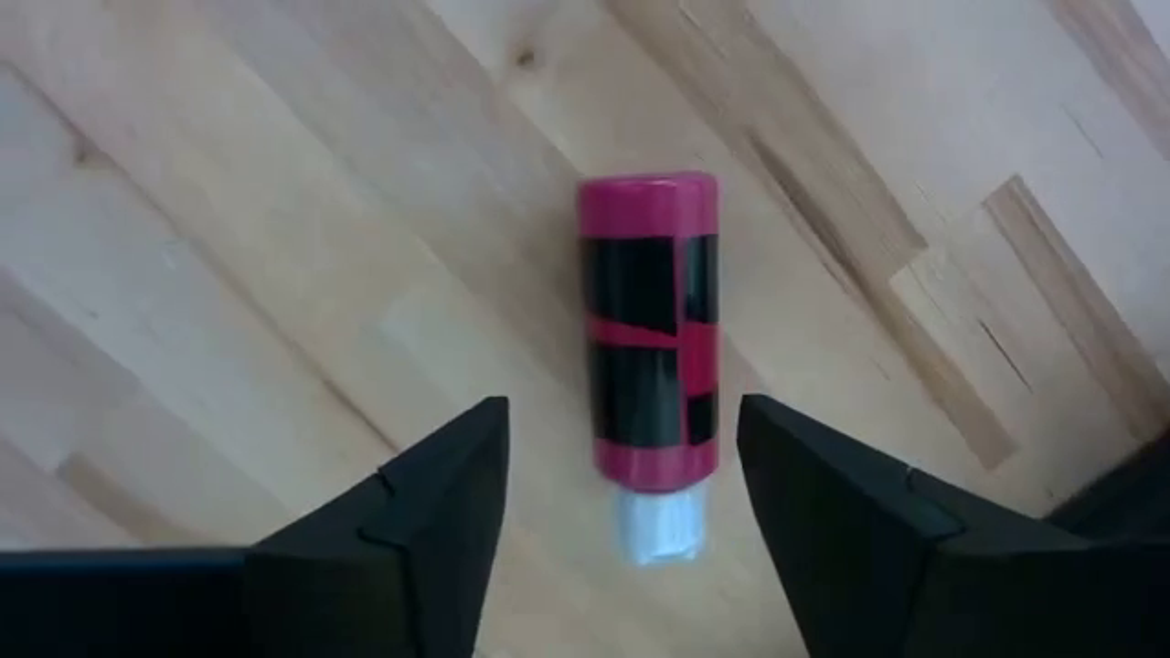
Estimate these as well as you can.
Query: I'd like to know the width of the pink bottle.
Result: ~3.1 centimeters
